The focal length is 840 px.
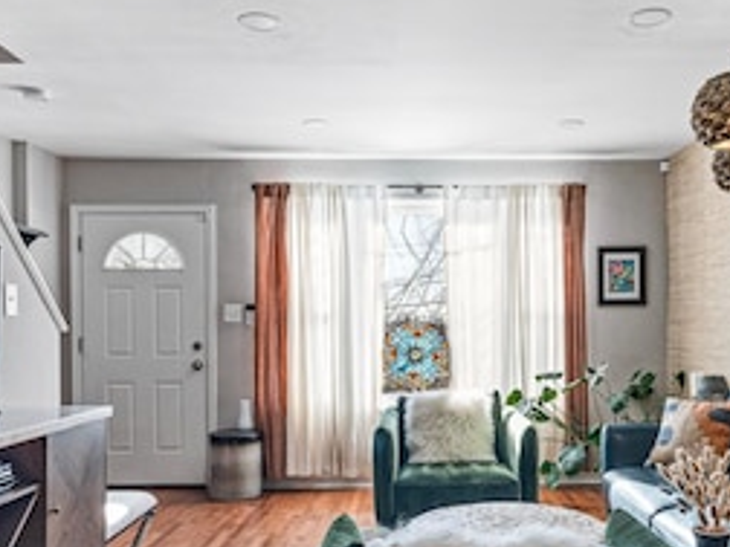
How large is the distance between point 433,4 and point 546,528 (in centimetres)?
205

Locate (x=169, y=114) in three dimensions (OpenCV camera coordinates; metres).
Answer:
(-1.10, -0.90, 5.10)

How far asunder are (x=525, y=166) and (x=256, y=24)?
3.07 meters

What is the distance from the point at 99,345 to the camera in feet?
20.6

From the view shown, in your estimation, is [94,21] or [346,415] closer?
[94,21]

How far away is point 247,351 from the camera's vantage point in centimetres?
617

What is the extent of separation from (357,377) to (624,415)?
192cm

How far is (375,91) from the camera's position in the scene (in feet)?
14.7

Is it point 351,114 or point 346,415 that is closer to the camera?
point 351,114

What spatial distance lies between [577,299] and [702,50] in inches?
99.0

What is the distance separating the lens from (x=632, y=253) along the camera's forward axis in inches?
237

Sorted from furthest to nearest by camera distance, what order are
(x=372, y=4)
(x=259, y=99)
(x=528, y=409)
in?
(x=528, y=409), (x=259, y=99), (x=372, y=4)

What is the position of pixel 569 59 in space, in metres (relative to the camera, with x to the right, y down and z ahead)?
(0.96, -0.98, 3.92)

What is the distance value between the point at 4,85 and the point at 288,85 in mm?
1449

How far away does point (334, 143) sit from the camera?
574cm

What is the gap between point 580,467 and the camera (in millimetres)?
5511

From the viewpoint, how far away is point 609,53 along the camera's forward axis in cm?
382

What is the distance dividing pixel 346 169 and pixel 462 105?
5.31 feet

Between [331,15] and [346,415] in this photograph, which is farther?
[346,415]

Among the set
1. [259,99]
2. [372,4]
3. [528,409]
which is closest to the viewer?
[372,4]

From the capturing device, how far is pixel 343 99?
4671 millimetres

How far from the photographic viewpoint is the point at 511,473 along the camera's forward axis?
4.31 metres

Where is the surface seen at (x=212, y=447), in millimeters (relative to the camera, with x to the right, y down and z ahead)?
(-1010, 1197, 5791)
